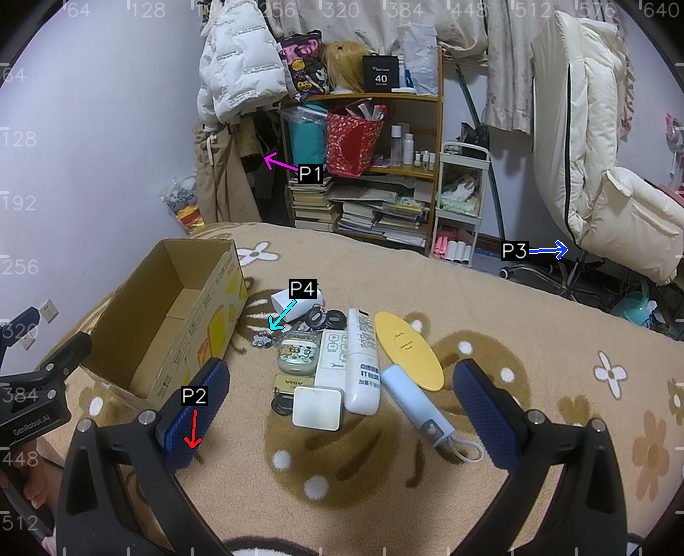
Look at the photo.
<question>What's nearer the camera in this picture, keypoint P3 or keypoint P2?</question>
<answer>keypoint P2</answer>
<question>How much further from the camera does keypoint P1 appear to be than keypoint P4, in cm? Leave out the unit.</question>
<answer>82.1</answer>
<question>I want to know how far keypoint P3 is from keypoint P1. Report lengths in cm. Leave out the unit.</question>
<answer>166.6</answer>
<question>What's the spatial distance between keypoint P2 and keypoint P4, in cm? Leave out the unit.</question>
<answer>30.9</answer>
